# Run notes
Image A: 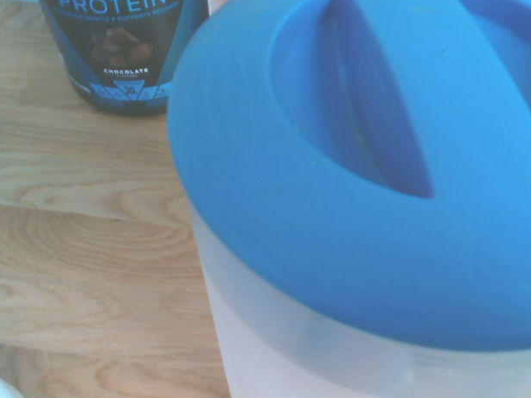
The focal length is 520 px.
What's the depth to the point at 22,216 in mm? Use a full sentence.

Seen from the camera, the point at 22,216 lies at a depth of 392 mm.

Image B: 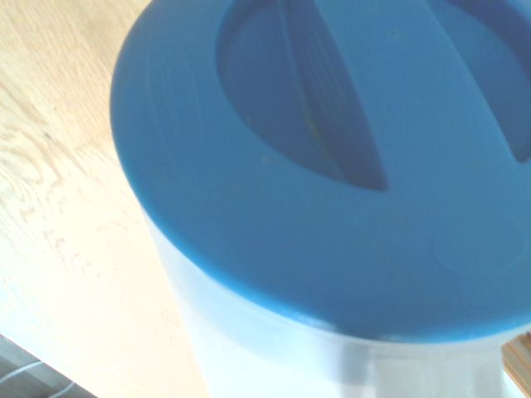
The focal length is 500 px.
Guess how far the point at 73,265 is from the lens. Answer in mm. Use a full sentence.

Looking through the camera, the point at 73,265 is about 438 mm away.

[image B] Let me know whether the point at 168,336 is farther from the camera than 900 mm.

no

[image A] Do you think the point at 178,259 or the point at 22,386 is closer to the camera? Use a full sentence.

Of the two, the point at 178,259 and the point at 22,386, the one nearest the camera is the point at 22,386.

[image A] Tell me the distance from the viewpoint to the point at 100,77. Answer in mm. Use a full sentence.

Relative to the camera, the point at 100,77 sits at a depth of 418 mm.

